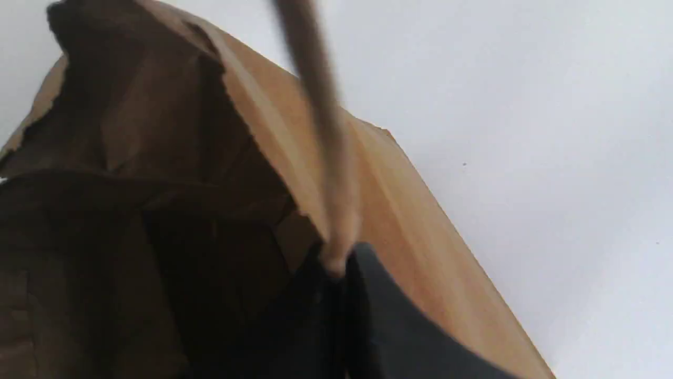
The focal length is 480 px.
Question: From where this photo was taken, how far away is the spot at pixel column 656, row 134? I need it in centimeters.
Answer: 31.8 centimeters

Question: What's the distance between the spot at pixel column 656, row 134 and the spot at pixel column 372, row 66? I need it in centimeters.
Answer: 21.8 centimeters

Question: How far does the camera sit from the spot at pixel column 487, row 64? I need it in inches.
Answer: 14.8 inches

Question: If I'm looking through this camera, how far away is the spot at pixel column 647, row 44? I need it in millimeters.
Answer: 331 millimeters

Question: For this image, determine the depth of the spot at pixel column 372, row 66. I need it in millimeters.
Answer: 421 millimeters

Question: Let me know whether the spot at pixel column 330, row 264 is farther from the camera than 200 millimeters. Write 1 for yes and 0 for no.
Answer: 0

